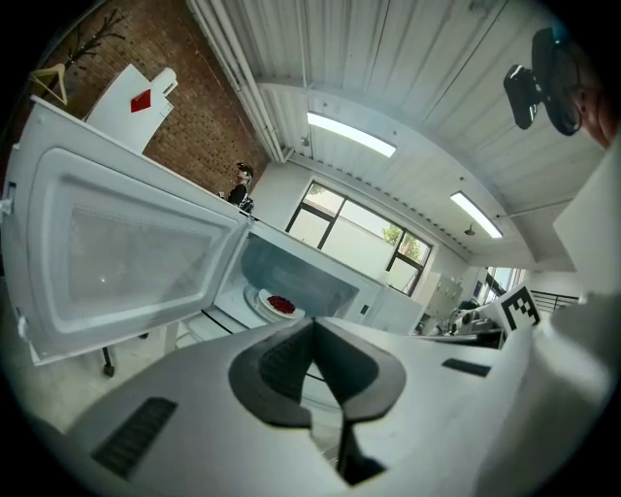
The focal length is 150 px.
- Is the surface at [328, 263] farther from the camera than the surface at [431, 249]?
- No
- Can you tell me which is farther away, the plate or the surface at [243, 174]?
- The surface at [243, 174]
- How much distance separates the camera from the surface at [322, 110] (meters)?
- Roughly 1.53 m
